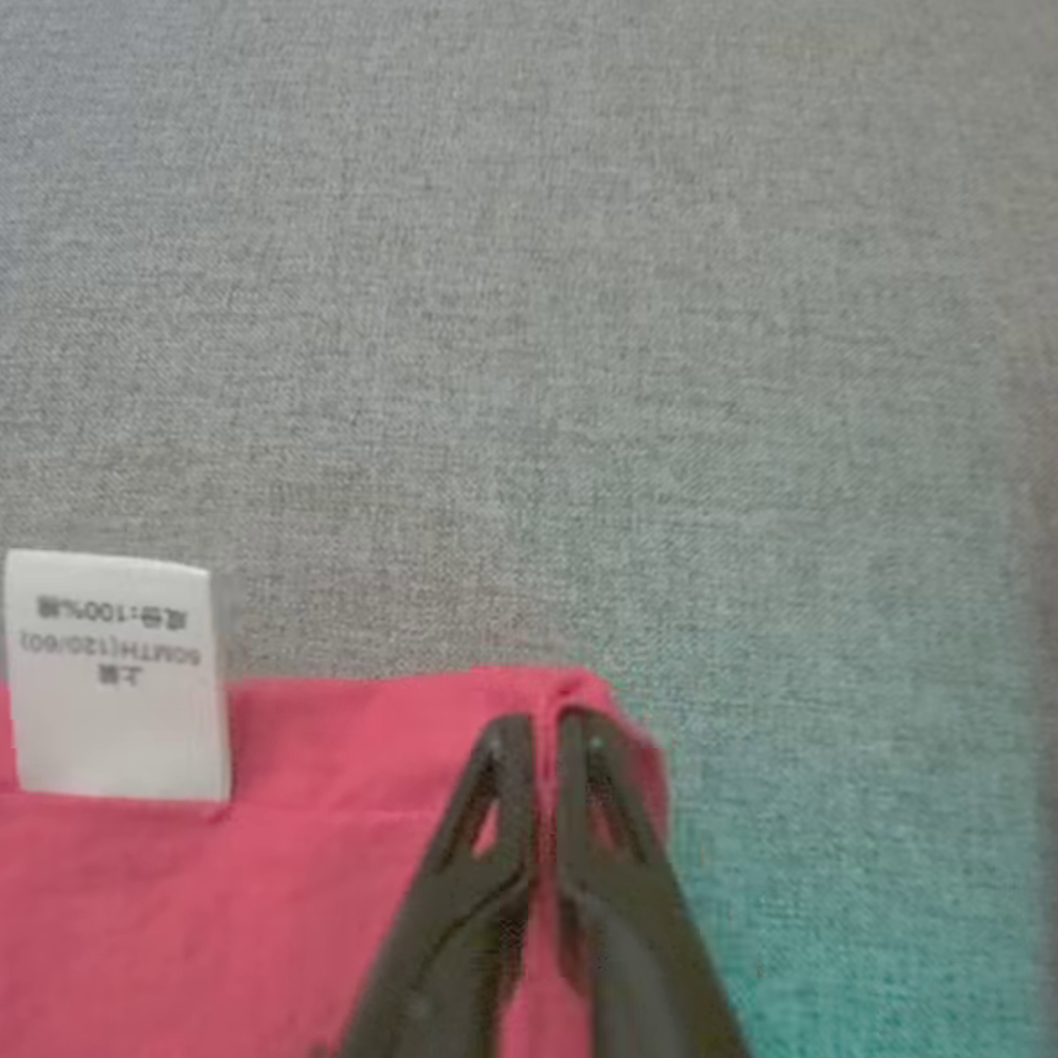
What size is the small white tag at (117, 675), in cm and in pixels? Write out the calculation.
True size ≈ 3.0 cm
Opposite edges: (117, 557), (117, 795)
Apparent size = 795 - 557 = 238 px
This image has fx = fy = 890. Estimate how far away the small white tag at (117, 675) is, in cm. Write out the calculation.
Distance = focal length × true size / apparent size = 890 × 3.0 / 238 = 11.2 cm
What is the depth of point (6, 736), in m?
0.12
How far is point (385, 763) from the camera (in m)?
0.11
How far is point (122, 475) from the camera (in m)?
0.14
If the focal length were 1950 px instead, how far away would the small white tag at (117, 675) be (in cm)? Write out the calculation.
Distance = focal length × true size / apparent size = 1950 × 3.0 / 238 = 24.6 cm
